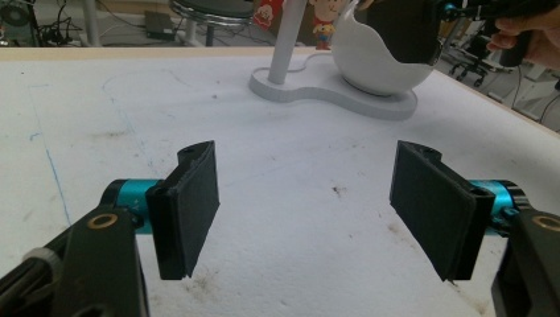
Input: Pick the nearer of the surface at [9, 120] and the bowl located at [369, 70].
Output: The surface at [9, 120].
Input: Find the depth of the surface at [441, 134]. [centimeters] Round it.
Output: 37 cm.
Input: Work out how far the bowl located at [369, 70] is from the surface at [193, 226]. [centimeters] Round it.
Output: 31 cm.
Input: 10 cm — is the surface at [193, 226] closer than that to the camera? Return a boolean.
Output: True
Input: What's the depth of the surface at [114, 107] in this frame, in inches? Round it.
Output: 9 in.
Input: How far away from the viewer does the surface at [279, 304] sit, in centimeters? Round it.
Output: 15 cm.
